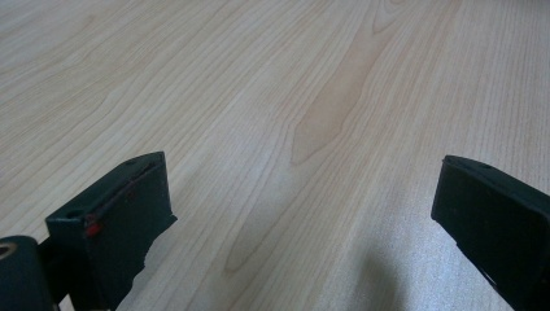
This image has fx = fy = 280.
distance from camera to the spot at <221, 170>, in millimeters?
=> I'd say 144 mm.
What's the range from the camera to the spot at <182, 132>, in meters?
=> I'd estimate 0.160 m.
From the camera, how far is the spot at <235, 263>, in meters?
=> It's about 0.117 m away.
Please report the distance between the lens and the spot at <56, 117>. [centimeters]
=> It's about 17.2 cm away.
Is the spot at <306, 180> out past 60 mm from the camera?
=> yes
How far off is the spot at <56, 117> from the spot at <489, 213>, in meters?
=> About 0.218 m, straight-line.
